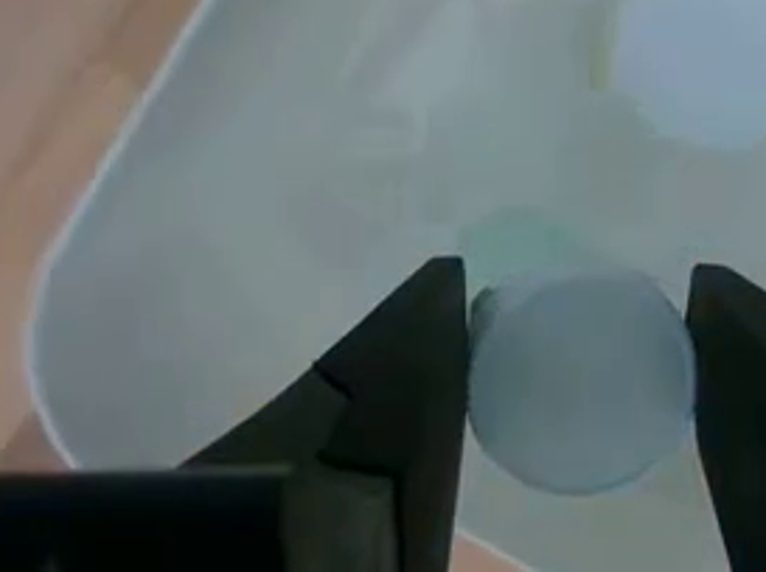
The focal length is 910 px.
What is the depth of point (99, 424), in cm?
19.0
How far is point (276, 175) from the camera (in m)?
0.18
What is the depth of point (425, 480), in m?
0.07
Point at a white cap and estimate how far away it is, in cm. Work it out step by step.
Location: (579, 396)
Opposite edges: (582, 273), (582, 494)
Span in pixels = 494 - 273 = 221 px
Physical span ≈ 2.3 cm
Distance = focal length · physical span / span in pixels = 910 · 2.3 / 221 = 9.5 cm
